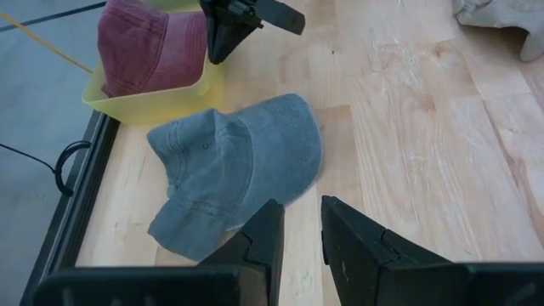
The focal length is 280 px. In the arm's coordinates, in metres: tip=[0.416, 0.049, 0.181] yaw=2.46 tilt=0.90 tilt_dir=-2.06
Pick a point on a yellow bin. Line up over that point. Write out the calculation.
Yellow bin: at (163, 105)
Where the gripper would land: (330, 270)
Error right in the image ≈ -0.195 m
Error up in the image ≈ 0.204 m
Image right, in the arm's axes = (cos(yaw), sin(yaw)) = (cos(2.46), sin(2.46)) = (-0.777, 0.630)
Image up, in the arm's axes = (-sin(yaw), cos(yaw)) = (-0.630, -0.777)
Move = error right × image right + error up × image up = -0.195 × (-0.777, 0.630) + 0.204 × (-0.630, -0.777) = (0.023, -0.281) m
New position = tip + move = (0.416, 0.049) + (0.023, -0.281) = (0.439, -0.232) m
Length of the move = √(0.023² + (-0.281)²) = 0.282 m
Lined up already (within 0.02 m)? 0.282 ≥ 0.02, so no
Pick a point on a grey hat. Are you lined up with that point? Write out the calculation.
Grey hat: at (499, 14)
Where the gripper would land: (330, 270)
Error right in the image ≈ 0.214 m
Error up in the image ≈ 0.247 m
Image right, in the arm's axes = (cos(yaw), sin(yaw)) = (cos(2.46), sin(2.46)) = (-0.777, 0.630)
Image up, in the arm's axes = (-sin(yaw), cos(yaw)) = (-0.630, -0.777)
Move = error right × image right + error up × image up = 0.214 × (-0.777, 0.630) + 0.247 × (-0.630, -0.777) = (-0.322, -0.057) m
New position = tip + move = (0.416, 0.049) + (-0.322, -0.057) = (0.094, -0.008) m
Length of the move = √((-0.322)² + (-0.057)²) = 0.327 m
Lined up (within 0.02 m)? 0.327 ≥ 0.02, so no
